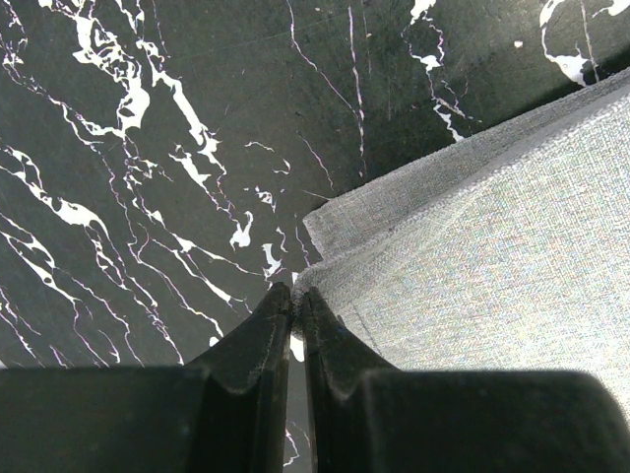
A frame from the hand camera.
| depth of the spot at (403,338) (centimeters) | 20.4 |
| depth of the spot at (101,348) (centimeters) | 28.2 |
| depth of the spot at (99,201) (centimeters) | 22.5 |
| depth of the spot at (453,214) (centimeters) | 17.1 |
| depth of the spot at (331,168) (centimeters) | 18.0 |
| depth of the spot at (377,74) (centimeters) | 15.9 |
